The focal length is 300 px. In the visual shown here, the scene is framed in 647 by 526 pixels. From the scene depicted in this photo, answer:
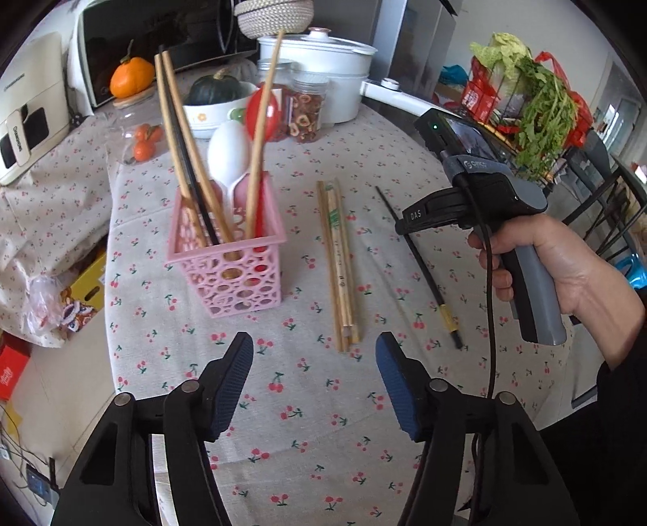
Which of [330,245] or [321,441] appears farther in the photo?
[330,245]

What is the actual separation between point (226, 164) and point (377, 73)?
0.635 m

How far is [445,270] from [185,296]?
0.973 ft

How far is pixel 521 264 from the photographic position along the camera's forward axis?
0.148 metres

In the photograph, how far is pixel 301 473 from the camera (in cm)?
15.1

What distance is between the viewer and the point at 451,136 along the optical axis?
172mm

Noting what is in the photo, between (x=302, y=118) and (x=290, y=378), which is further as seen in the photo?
(x=302, y=118)

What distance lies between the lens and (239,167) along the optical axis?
0.169 m

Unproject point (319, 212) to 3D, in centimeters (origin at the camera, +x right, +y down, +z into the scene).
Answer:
(0.4, -7.7, 30.6)

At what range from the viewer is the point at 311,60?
0.982 feet

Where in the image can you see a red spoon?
(271,120)

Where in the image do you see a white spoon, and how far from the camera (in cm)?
(228, 151), 16.0 cm

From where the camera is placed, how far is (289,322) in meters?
0.226

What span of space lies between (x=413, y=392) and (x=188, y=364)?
0.644 ft

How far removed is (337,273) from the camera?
25.2cm

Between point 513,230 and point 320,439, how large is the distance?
22.4 cm

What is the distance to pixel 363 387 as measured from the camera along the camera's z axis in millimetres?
199

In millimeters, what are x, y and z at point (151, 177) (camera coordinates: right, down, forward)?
(-261, -152, 309)

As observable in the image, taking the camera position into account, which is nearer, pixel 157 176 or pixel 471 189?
pixel 471 189
